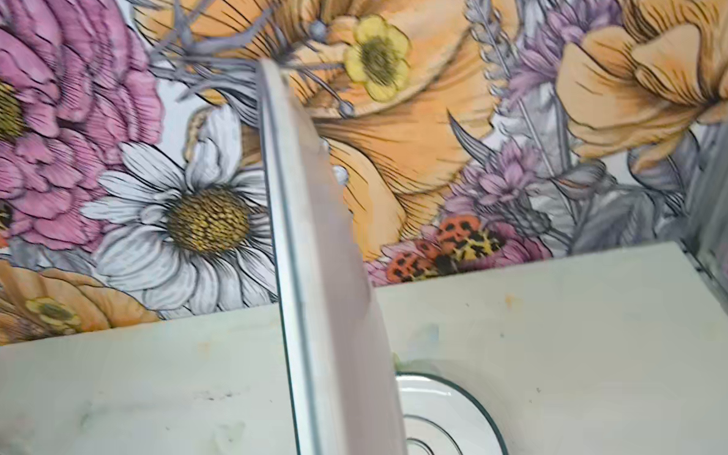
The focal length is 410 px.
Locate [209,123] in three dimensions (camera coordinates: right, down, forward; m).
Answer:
(-0.146, -0.090, 0.422)

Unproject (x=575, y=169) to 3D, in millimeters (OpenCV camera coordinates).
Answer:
(230, -56, 438)

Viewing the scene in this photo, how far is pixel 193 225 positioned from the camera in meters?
0.493

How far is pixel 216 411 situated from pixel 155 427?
0.229 feet

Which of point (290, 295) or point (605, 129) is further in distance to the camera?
point (605, 129)

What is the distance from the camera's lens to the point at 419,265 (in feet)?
1.713

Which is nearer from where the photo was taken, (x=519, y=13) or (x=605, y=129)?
(x=519, y=13)

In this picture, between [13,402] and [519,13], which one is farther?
[13,402]

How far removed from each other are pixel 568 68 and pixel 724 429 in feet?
1.046

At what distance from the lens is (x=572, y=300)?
1.412ft

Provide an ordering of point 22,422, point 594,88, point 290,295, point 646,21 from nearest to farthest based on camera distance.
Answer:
point 290,295, point 646,21, point 594,88, point 22,422

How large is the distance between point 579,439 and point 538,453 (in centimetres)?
3.8

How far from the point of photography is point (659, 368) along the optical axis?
0.351 m

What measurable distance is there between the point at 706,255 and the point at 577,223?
0.150 m

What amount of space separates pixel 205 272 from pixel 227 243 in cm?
6.0

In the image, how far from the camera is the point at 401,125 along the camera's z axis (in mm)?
415

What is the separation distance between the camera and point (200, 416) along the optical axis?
44.5 cm

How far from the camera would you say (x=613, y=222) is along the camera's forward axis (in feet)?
1.565

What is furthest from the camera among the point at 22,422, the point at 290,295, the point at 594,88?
the point at 22,422

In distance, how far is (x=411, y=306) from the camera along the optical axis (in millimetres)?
483

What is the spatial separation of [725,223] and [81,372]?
2.619 ft

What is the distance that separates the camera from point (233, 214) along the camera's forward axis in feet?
1.583

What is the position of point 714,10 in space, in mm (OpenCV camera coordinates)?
(297, -170, 348)
